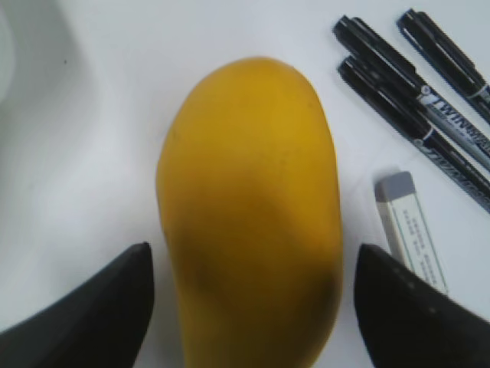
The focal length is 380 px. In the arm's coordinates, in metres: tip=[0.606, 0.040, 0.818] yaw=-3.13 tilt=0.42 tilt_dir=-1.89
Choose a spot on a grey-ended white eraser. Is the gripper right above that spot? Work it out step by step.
Grey-ended white eraser: pixel (403, 221)
Going straight down, the gripper lands at: (253, 281)
Gap right in the image: about 0.070 m
Gap up in the image: about 0.015 m
Image right, in the arm's axes = (cos(yaw), sin(yaw)) = (cos(-3.13), sin(-3.13)) = (-1.000, -0.012)
Image up, in the arm's axes = (-sin(yaw), cos(yaw)) = (0.012, -1.000)
Move = gap right * image right + gap up * image up = 0.070 * (-1.000, -0.012) + 0.015 * (0.012, -1.000) = (-0.070, -0.016) m
Goal = tip + move = (0.606, 0.040) + (-0.070, -0.016) = (0.536, 0.024) m
Length of the move = sqrt((-0.070)^2 + (-0.016)^2) = 0.072 m
Lined up (within 0.02 m)? 0.072 >= 0.02, so no
